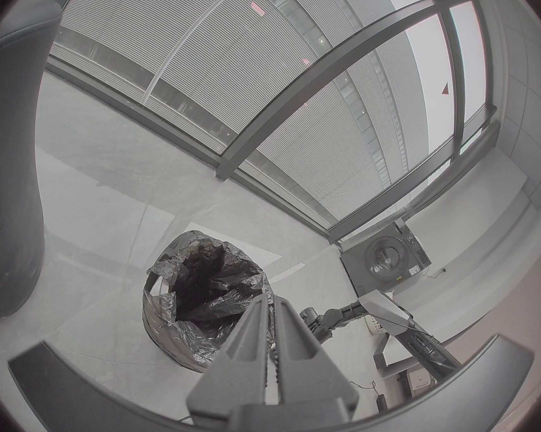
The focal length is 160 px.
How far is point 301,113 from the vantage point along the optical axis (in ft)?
2.74

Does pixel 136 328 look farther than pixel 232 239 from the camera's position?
No

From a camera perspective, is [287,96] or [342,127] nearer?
[287,96]

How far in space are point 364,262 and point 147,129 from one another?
7.099 ft

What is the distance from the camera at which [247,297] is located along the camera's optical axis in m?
0.32

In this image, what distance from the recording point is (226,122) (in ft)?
2.71

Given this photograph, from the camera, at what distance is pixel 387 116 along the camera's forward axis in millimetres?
901

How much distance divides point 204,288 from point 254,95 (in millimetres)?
895

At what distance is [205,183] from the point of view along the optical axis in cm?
79.6

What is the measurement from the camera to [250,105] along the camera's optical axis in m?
0.77

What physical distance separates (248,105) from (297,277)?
3.329 ft

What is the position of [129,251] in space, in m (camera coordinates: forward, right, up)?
(0.365, -0.389, -0.101)

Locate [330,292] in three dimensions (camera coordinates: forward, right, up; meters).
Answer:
(1.151, 0.457, -0.585)

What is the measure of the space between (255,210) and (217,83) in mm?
743

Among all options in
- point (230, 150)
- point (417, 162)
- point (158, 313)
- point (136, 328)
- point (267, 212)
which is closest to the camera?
point (158, 313)

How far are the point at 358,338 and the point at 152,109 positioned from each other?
207.1 cm

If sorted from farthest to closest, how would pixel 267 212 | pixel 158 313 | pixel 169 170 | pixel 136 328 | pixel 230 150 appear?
pixel 267 212 → pixel 230 150 → pixel 169 170 → pixel 136 328 → pixel 158 313

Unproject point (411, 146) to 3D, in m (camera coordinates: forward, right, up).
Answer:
(1.152, 1.306, 0.627)

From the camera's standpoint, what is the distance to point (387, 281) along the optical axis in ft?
4.63

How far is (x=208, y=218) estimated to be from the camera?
68.0 cm

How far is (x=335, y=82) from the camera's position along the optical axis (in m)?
0.71

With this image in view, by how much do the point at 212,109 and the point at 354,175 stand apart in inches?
47.36

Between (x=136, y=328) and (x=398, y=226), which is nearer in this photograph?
(x=136, y=328)
